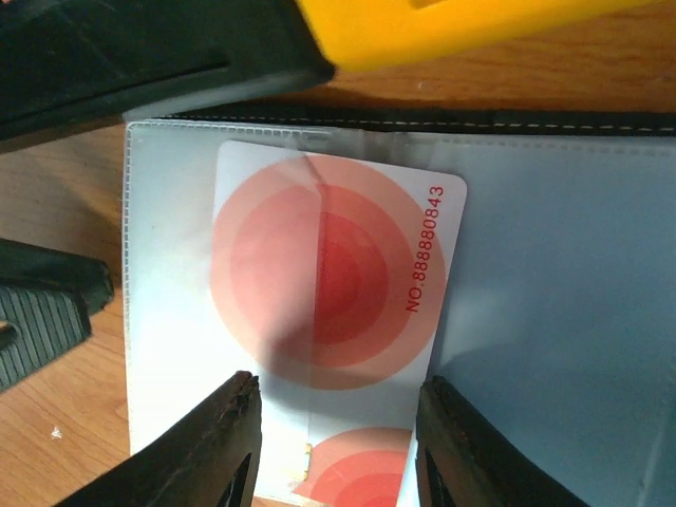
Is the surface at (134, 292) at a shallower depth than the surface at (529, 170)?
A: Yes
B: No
B

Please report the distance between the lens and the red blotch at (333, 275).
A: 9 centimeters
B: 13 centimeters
A

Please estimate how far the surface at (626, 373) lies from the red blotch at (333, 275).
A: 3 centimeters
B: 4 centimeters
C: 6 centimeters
C

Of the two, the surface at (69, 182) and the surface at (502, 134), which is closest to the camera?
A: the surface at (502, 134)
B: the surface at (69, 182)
A

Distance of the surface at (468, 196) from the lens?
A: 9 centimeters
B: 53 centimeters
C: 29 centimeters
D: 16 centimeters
A

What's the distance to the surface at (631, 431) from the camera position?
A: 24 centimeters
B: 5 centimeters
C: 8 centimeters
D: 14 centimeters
C

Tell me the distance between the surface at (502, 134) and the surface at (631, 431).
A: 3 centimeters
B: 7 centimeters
B

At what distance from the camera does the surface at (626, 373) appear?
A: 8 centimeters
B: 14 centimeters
A

